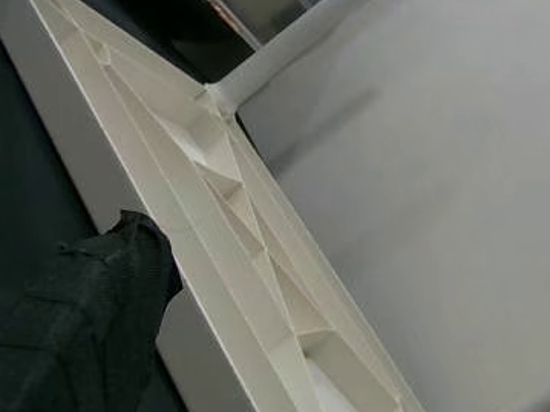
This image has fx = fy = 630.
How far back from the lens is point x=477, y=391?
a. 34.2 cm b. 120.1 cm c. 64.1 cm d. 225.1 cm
c
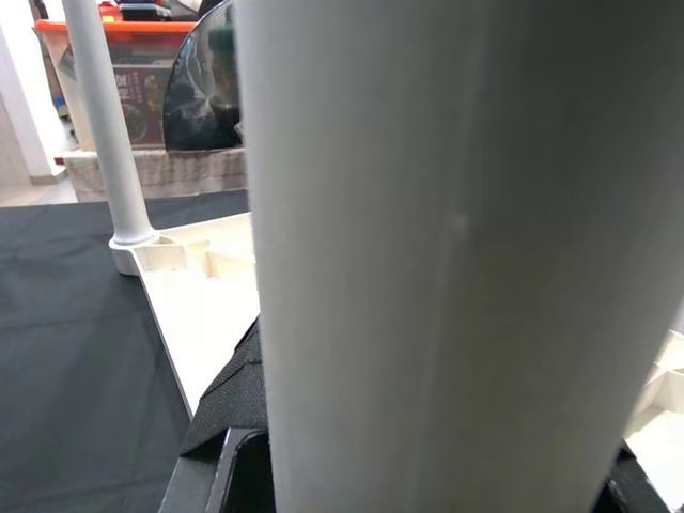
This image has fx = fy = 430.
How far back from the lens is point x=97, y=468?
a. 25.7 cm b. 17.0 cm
a
